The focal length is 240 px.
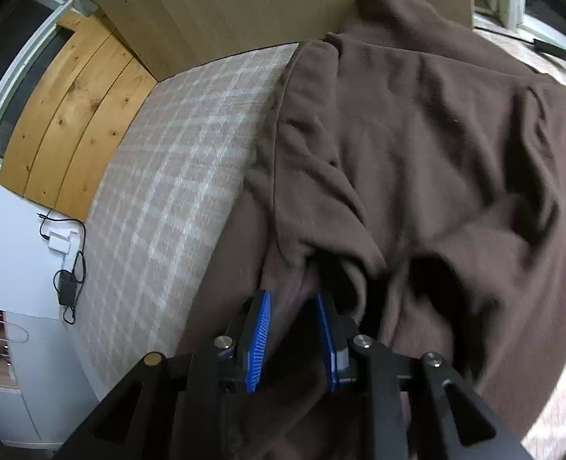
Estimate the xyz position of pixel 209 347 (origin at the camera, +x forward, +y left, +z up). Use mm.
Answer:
(72, 26, -41)

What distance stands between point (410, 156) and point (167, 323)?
0.697 feet

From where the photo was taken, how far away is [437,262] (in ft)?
0.31

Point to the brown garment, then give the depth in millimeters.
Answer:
(427, 152), 113 millimeters

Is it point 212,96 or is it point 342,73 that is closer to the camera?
point 342,73

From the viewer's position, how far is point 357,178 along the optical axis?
0.401 feet

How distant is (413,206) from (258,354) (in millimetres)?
98

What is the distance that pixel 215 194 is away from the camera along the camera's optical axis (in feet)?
0.59

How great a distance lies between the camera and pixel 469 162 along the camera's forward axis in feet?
0.33

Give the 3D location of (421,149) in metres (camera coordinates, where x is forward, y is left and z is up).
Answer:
(0.114, -0.079, 0.047)

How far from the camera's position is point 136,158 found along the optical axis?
28.8cm

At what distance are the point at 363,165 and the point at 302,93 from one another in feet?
0.23

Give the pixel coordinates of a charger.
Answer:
(66,283)

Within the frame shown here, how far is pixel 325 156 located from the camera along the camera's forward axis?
0.13m

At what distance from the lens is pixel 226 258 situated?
0.445ft

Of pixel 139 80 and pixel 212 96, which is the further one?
pixel 139 80

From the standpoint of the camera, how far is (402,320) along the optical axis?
0.310 ft

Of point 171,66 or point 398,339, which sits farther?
point 171,66

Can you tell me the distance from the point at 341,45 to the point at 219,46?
0.609ft
